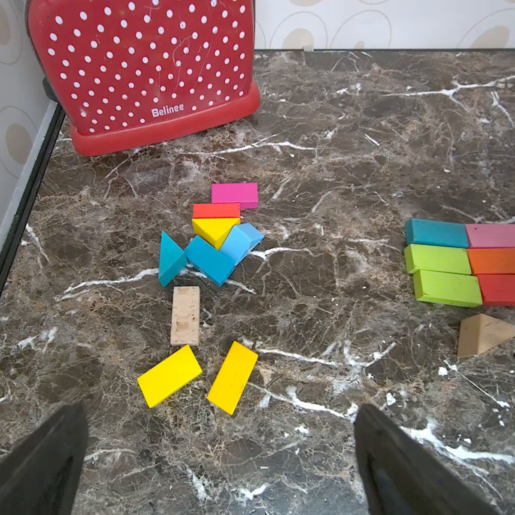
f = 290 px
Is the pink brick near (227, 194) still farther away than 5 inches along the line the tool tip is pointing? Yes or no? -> yes
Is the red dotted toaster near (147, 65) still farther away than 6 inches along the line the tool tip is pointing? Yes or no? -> yes
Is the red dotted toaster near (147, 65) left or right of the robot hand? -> The answer is left.
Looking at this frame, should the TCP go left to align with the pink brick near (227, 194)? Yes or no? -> no
